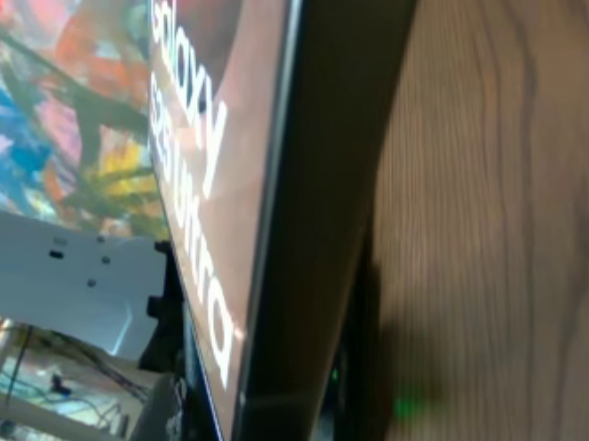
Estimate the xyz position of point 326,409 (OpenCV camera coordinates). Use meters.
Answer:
(0.020, 0.130, 0.409)

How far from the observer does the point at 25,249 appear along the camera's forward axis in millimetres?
312

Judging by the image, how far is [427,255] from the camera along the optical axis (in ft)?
1.46

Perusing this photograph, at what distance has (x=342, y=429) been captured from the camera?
40.2 cm

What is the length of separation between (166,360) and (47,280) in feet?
0.28

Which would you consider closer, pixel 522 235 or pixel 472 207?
pixel 522 235

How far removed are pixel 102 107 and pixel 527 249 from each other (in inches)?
34.40

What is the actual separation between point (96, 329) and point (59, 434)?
4.730ft

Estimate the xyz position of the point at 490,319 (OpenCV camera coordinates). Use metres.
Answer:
(0.117, 0.060, 0.382)

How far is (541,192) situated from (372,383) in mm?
170

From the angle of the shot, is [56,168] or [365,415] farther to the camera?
[56,168]

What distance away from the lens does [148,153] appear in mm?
1154

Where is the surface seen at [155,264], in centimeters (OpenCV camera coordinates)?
(-8.6, 2.7, 35.1)

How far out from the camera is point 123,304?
326mm

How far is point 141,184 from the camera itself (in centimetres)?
124.3

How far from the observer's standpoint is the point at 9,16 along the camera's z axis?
2.941ft

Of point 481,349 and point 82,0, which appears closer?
point 481,349

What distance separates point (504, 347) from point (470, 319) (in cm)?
3.1

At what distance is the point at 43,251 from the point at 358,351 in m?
0.24

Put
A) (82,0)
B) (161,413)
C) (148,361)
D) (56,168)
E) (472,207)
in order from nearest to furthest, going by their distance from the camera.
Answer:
(161,413) < (148,361) < (472,207) < (82,0) < (56,168)

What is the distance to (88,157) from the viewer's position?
1.19 meters

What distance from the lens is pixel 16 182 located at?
50.83 inches

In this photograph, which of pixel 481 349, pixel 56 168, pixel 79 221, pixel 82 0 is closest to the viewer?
pixel 481 349
